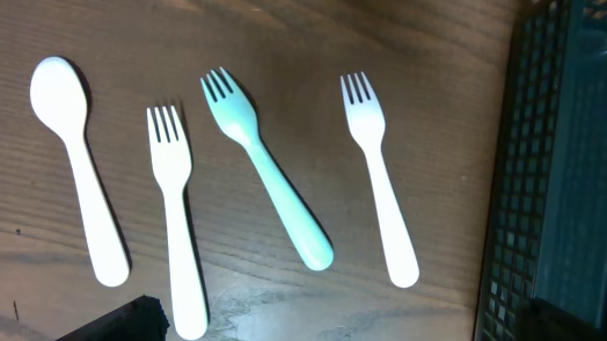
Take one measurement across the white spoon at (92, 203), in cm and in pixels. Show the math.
True size ≈ 16.0 cm
Edge pixels: (45, 60), (119, 284)
Size in pixels = √((119 − 45)² + (284 − 60)²) = 236 px
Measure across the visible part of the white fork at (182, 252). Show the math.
True size ≈ 16.3 cm
Edge pixels: (165, 107), (192, 338)
Size in pixels = √((192 − 165)² + (338 − 107)²) = 233 px
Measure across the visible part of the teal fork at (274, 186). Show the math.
True size ≈ 15.9 cm
Edge pixels: (210, 72), (322, 269)
Size in pixels = √((322 − 210)² + (269 − 72)²) = 227 px
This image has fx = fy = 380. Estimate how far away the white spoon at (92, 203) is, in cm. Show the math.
Depth = focal length × true size / size in pixels = 380 × 16.0 / 236 = 25.8 cm
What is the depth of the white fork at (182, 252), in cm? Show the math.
Depth = focal length × true size / size in pixels = 380 × 16.3 / 233 = 26.6 cm
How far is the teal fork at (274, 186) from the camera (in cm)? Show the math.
Depth = focal length × true size / size in pixels = 380 × 15.9 / 227 = 26.6 cm
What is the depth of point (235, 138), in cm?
26.2
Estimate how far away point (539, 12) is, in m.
0.244
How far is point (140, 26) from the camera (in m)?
0.258
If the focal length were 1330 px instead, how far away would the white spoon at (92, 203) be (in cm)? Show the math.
Depth = focal length × true size / size in pixels = 1330 × 16.0 / 236 = 90.2 cm
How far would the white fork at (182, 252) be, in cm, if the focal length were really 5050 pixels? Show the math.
Depth = focal length × true size / size in pixels = 5050 × 16.3 / 233 = 353.3 cm
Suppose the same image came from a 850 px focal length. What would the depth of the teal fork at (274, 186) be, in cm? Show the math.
Depth = focal length × true size / size in pixels = 850 × 15.9 / 227 = 59.5 cm
